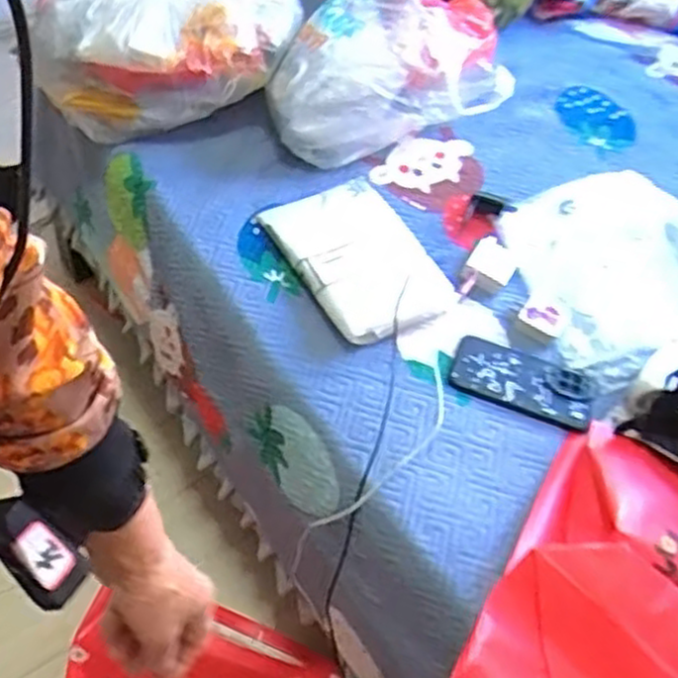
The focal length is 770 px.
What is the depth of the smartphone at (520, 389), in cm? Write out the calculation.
Opposite edges: (452, 360), (592, 407)
True span across the view: about 17.6 cm
Span in pixels = sqrt((592 - 452)^2 + (407 - 360)^2) = 148 px
Depth = focal length * true span / span in pixels = 770 * 17.6 / 148 = 91.6 cm
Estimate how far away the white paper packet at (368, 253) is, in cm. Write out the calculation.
Opposite edges: (312, 195), (410, 329)
True span across the view: about 21.8 cm
Span in pixels = sqrt((410 - 312)^2 + (329 - 195)^2) = 166 px
Depth = focal length * true span / span in pixels = 770 * 21.8 / 166 = 101.1 cm
